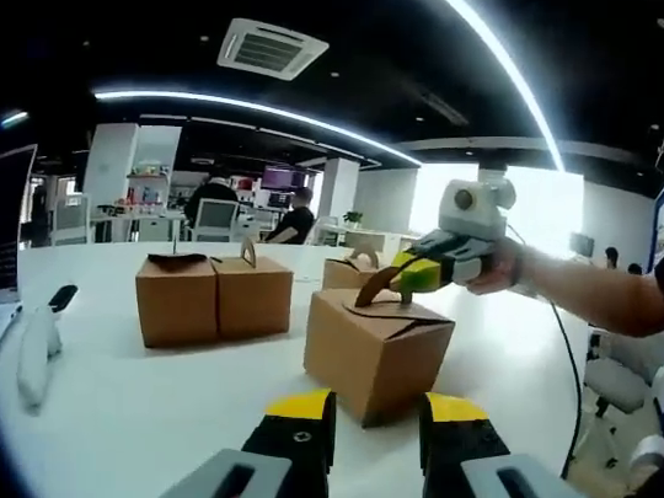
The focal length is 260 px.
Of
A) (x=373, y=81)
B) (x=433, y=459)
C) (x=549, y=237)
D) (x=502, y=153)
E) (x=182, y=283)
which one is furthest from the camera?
(x=502, y=153)

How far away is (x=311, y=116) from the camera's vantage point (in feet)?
12.91

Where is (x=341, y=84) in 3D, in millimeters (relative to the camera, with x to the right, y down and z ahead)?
(35, -2100, 2829)

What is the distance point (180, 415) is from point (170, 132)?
4.31 metres

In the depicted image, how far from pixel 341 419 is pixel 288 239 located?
232.3 centimetres

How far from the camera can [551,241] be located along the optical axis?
3.17 meters

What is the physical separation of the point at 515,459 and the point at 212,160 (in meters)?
6.37

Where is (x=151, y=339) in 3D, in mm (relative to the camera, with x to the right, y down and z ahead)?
(-210, 93, 230)

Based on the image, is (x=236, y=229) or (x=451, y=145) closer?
(x=236, y=229)

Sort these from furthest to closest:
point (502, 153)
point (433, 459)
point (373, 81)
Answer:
point (502, 153)
point (373, 81)
point (433, 459)

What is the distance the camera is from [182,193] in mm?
4982

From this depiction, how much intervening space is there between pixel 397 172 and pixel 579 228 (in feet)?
13.09

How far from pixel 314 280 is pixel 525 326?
1.660 ft

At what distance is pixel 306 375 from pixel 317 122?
14.329 feet

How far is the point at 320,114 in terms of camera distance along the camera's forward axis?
388.3 centimetres

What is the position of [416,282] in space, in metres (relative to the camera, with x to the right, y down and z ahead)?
(0.069, 0.027, 0.205)

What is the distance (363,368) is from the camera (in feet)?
0.57

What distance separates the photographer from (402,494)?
4.05 inches

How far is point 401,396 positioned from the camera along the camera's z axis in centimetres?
18.8

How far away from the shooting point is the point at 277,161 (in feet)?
19.51

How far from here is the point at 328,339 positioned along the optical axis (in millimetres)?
208

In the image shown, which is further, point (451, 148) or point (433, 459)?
point (451, 148)

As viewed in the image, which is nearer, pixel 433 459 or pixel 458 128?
pixel 433 459
